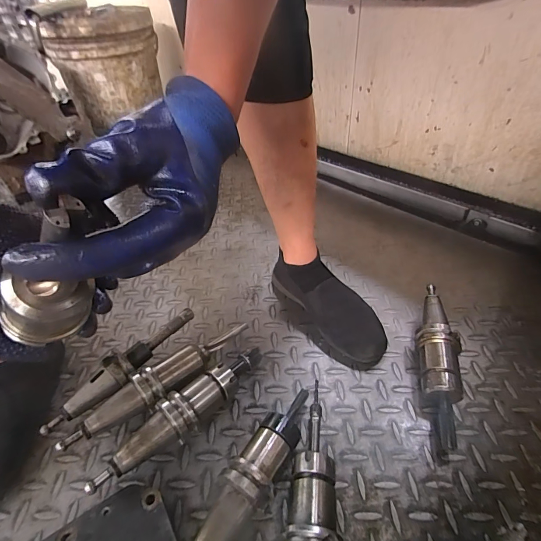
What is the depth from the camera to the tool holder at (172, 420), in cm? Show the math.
Edge pixels: (93, 493), (242, 353)
True size across the view: about 26.3 cm
Size in pixels = sqrt((242 - 93)^2 + (493 - 353)^2) = 204 px
Focal length: about 340 px
Depth = focal length * true size / size in pixels = 340 * 26.3 / 204 = 43.8 cm
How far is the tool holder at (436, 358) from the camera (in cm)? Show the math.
Edge pixels: (433, 285), (446, 453)
True size across the view: about 24.7 cm
Size in pixels = sqrt((446 - 433)^2 + (453 - 285)^2) = 169 px
Depth = focal length * true size / size in pixels = 340 * 24.7 / 169 = 49.7 cm
